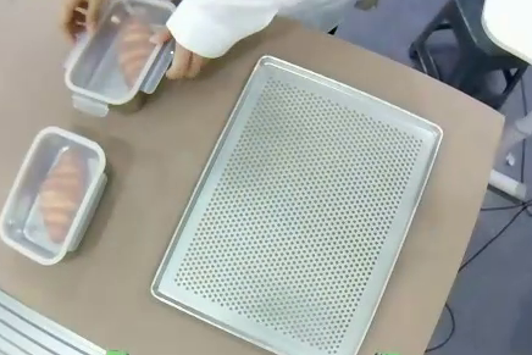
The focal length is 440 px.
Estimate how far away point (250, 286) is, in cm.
62.9
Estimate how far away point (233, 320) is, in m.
0.624
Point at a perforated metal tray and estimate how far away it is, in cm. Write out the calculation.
Pixel: (303, 216)
Opposite edges: (245, 340), (357, 90)
Span in pixels = sqrt((357 - 245)^2 + (340 - 90)^2) = 274 px
Actual span: about 40.9 cm
Depth = focal length * actual span / span in pixels = 440 * 40.9 / 274 = 65.7 cm
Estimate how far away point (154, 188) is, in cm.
65.6
